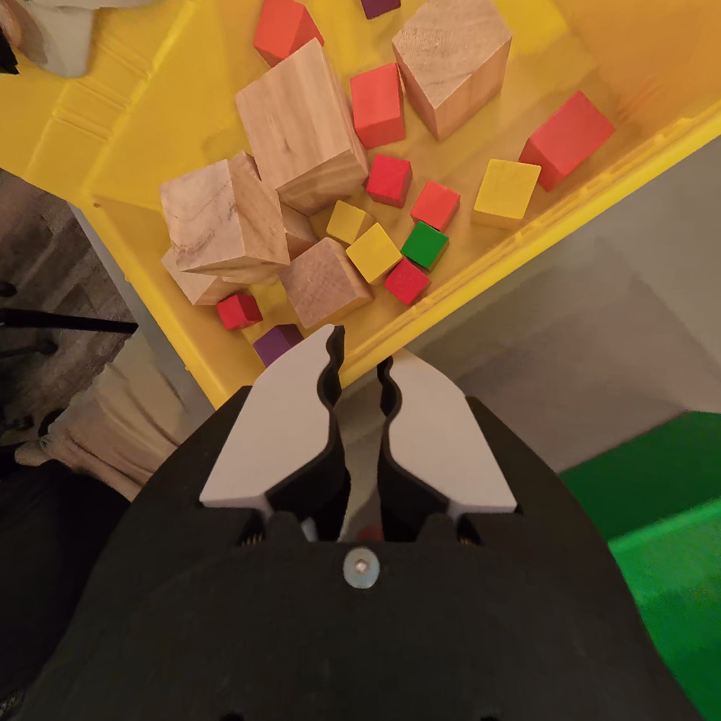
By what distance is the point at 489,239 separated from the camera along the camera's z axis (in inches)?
6.86

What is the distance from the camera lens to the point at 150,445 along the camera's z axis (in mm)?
343

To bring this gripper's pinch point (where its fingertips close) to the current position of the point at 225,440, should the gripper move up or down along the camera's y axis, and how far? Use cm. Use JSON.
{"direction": "down", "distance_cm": 3.0}

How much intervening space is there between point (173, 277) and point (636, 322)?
12.23 inches

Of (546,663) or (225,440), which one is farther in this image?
(225,440)

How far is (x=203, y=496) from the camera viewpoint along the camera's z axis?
0.208ft

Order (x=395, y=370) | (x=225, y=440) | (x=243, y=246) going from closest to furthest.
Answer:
(x=225, y=440) → (x=395, y=370) → (x=243, y=246)

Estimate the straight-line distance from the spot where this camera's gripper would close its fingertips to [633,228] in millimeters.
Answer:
205

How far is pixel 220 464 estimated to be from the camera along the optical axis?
7.0cm

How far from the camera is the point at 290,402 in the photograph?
0.289 ft

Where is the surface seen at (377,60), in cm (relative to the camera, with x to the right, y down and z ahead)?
(1.0, -17.4, 17.6)

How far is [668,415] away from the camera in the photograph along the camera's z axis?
0.198 m

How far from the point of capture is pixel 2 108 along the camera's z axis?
0.479 feet

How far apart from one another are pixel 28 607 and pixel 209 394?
0.228 meters

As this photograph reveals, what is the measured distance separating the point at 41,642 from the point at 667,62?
495mm

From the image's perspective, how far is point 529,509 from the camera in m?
0.062

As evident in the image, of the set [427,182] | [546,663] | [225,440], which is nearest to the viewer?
[546,663]

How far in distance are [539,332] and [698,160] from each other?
0.454 ft

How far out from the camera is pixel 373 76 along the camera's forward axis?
157mm

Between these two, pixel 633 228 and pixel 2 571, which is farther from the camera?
pixel 2 571

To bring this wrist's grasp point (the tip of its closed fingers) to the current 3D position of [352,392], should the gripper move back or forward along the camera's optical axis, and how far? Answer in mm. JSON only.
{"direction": "forward", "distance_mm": 115}

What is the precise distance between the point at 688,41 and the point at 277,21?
0.616 feet

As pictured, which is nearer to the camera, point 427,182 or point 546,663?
point 546,663

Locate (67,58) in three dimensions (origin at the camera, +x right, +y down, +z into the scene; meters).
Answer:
(-0.136, -0.141, 0.141)

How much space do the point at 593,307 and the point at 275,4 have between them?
0.262m

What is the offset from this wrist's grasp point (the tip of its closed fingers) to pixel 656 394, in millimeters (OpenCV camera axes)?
(195, 32, 56)

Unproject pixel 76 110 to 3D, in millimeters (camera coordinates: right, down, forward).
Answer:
(-151, -133, 161)
